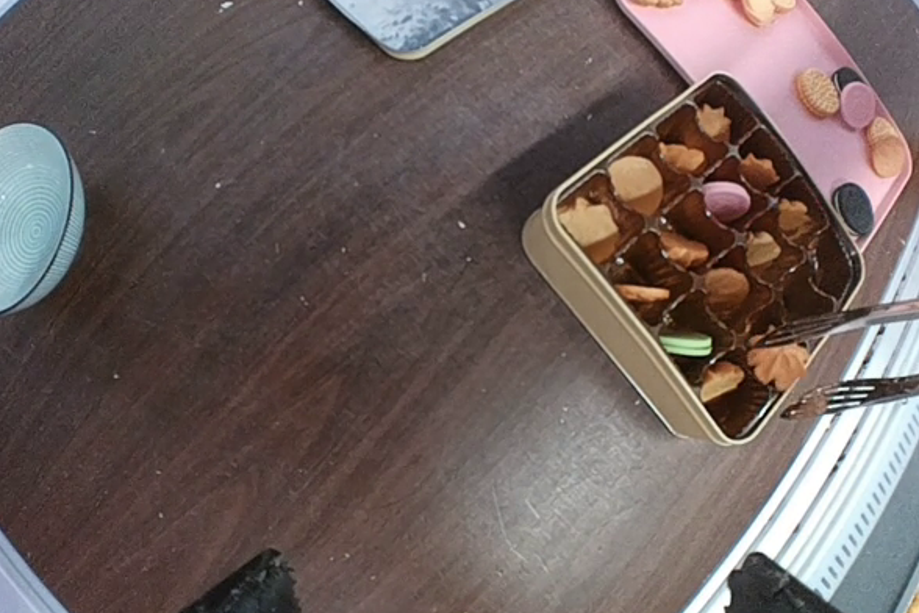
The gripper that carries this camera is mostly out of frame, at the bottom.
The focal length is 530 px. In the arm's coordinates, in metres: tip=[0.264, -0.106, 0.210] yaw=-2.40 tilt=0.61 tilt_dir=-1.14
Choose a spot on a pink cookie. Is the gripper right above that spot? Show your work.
Pink cookie: at (729, 200)
Where the gripper would land: (437, 462)
Offset right in the image ~ 0.172 m
Offset up in the image ~ 0.156 m
Image right, in the arm's axes = (cos(yaw), sin(yaw)) = (cos(-2.40), sin(-2.40)) = (-0.737, -0.675)
Image up, in the arm's axes = (-sin(yaw), cos(yaw)) = (0.675, -0.737)
Move = offset right * image right + offset up * image up = 0.172 * (-0.737, -0.675) + 0.156 * (0.675, -0.737) = (-0.021, -0.231) m
New position = tip + move = (0.264, -0.106) + (-0.021, -0.231) = (0.243, -0.337) m
Length of the move = sqrt((-0.021)**2 + (-0.231)**2) = 0.232 m
Lined up (within 0.02 m)? 0.232 >= 0.02, so no
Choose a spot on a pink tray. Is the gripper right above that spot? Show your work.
Pink tray: at (707, 36)
Where the gripper would land: (437, 462)
Offset right in the image ~ 0.208 m
Offset up in the image ~ 0.326 m
Image right, in the arm's axes = (cos(yaw), sin(yaw)) = (cos(-2.40), sin(-2.40)) = (-0.737, -0.675)
Image up, in the arm's axes = (-sin(yaw), cos(yaw)) = (0.675, -0.737)
Move = offset right * image right + offset up * image up = 0.208 * (-0.737, -0.675) + 0.326 * (0.675, -0.737) = (0.067, -0.381) m
New position = tip + move = (0.264, -0.106) + (0.067, -0.381) = (0.331, -0.487) m
Length of the move = sqrt(0.067**2 + (-0.381)**2) = 0.387 m
Lined up (within 0.02 m)? 0.387 >= 0.02, so no
